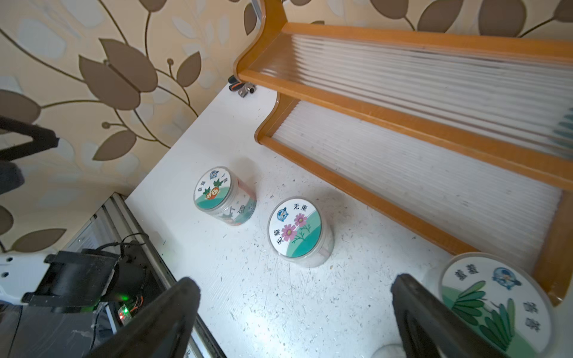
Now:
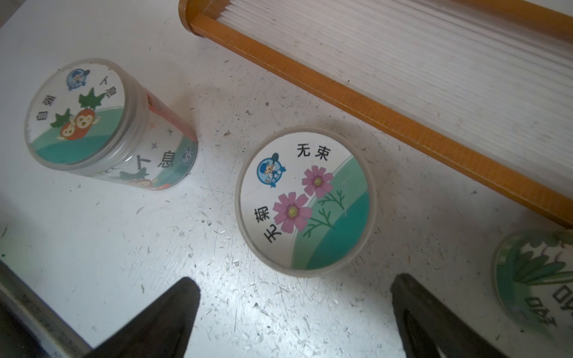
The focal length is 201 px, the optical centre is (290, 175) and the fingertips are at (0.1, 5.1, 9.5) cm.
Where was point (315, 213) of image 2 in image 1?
[298, 233]
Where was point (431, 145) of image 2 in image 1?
[378, 206]
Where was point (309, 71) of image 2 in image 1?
[315, 164]
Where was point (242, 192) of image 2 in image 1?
[270, 223]
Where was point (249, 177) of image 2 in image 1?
[273, 217]
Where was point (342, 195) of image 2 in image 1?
[309, 226]
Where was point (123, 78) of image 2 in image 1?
[230, 174]
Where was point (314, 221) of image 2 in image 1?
[297, 237]
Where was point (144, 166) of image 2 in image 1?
[232, 212]
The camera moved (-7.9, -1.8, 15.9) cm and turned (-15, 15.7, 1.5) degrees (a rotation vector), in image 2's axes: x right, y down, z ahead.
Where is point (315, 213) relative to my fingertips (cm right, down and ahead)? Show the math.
In image 1: (298, 233)
Lens distortion: small
Without the rotation = (298, 233) rotated by (15, -15.7, -1.5) degrees = (243, 180)
Disparity in x = 243 − 315 = -72 px
Pixels from centre = 243 − 290 = -47 px
Depth = (focal length × move right − pixels from centre × move ahead) ÷ disparity = (201 × (-7.9) − (-47) × 15.9) ÷ (-72) = (-1587.9 − (-747.3)) ÷ (-72) = -840.6 ÷ (-72) = 11.7 cm
Right of the camera = (x − centre x) × depth ÷ focal length = (315 − 290) × 11.7 ÷ 201 = 1.5 cm
Down from the camera = (y − centre y) × depth ÷ focal length = (213 − 175) × 11.7 ÷ 201 = 2.2 cm
From the fingertips = (right, down, depth) − fingertips = (1.5, 2.2, 11.7) − (0.1, 5.1, 9.5) = (1.4, -2.9, 2.2) cm
Between the fingers? no
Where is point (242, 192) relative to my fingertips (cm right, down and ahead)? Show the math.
In image 1: (270, 223)
Lens distortion: small
Without the rotation = (270, 223) rotated by (15, -15.7, -1.5) degrees = (213, 172)
Disparity in x = 213 − 242 = -29 px
Pixels from centre = 213 − 290 = -77 px
Depth = (focal length × move right − pixels from centre × move ahead) ÷ disparity = (201 × (-7.9) − (-77) × 15.9) ÷ (-29) = (-1587.9 − (-1224.3)) ÷ (-29) = -363.6 ÷ (-29) = 12.5 cm
Right of the camera = (x − centre x) × depth ÷ focal length = (242 − 290) × 12.5 ÷ 201 = -3.0 cm
Down from the camera = (y − centre y) × depth ÷ focal length = (192 − 175) × 12.5 ÷ 201 = 1.1 cm
From the fingertips = (right, down, depth) − fingertips = (-3.0, 1.1, 12.5) − (0.1, 5.1, 9.5) = (-3.1, -4.0, 3.0) cm
Between the fingers? no
